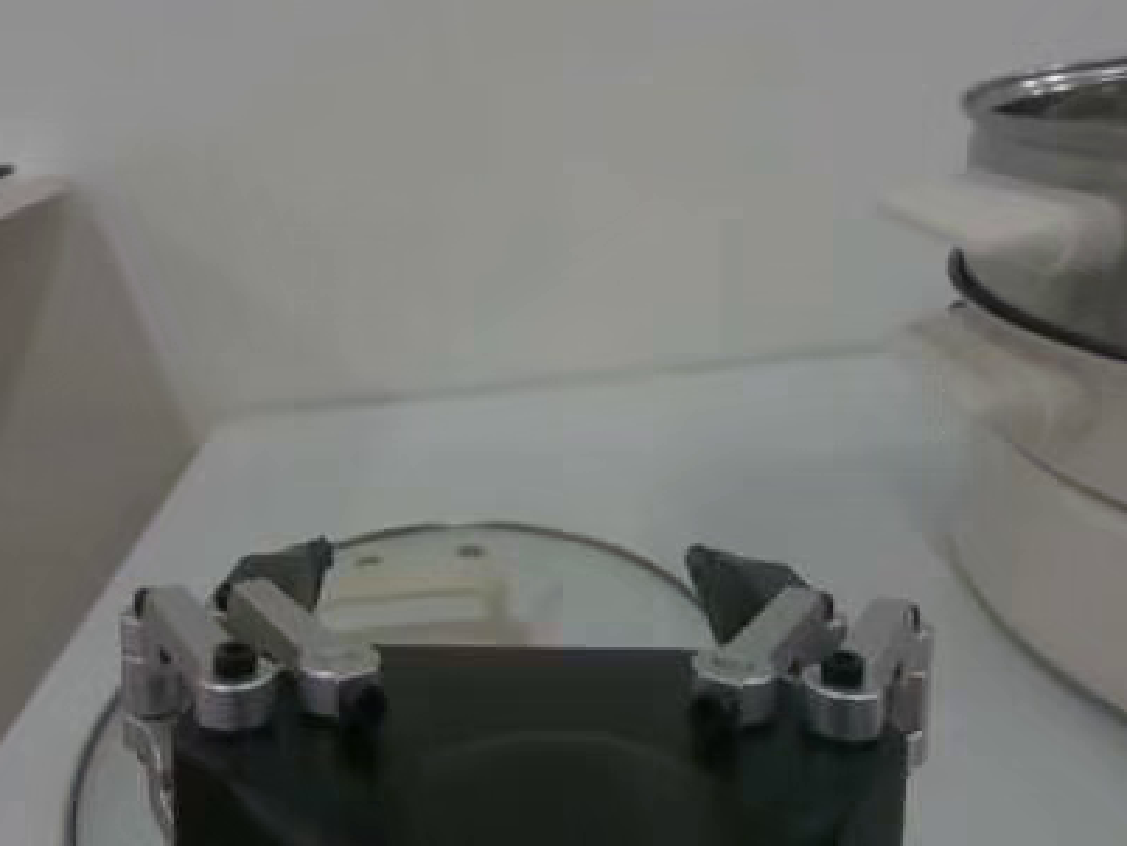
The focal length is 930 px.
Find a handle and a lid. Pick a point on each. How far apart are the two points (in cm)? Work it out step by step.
Handle: pixel (1024, 225), depth ≈ 29.0 cm
Lid: pixel (539, 586), depth ≈ 44.9 cm
Offset in the image plane ≈ 21.2 cm
Depth offset = 44.9 - 29.0 = 15.9 cm
Total distance = sqrt(offset in the image plane^2 + depth offset^2) = sqrt(21.2^2 + 15.9^2) = 26.5 cm
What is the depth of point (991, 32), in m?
0.619
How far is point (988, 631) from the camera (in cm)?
39.1
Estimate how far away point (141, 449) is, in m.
0.745
